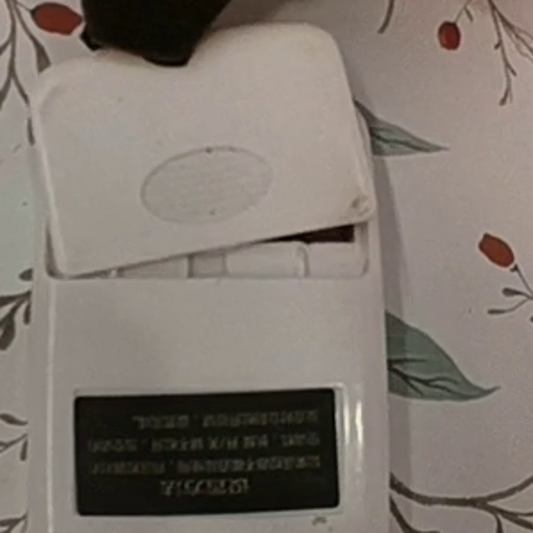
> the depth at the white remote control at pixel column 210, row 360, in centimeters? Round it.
About 9 centimeters from the camera.
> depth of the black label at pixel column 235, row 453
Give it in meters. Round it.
The black label at pixel column 235, row 453 sits about 0.08 meters away.
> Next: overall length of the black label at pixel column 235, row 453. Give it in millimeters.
37 millimeters end to end.
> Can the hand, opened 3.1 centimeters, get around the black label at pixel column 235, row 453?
Yes
